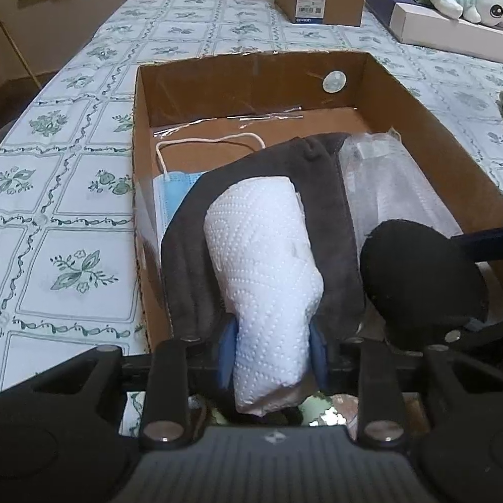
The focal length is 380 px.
width of the folded white paper towel at pixel (263, 265) more than 3 in?

No.

Against the folded white paper towel at pixel (263, 265), is the cardboard box at pixel (430, 119) positioned right or left in this shot?

Right.

Which way, up or down in the image, would the cardboard box at pixel (430, 119) have to slide to end up at the folded white paper towel at pixel (263, 265)?

Down.

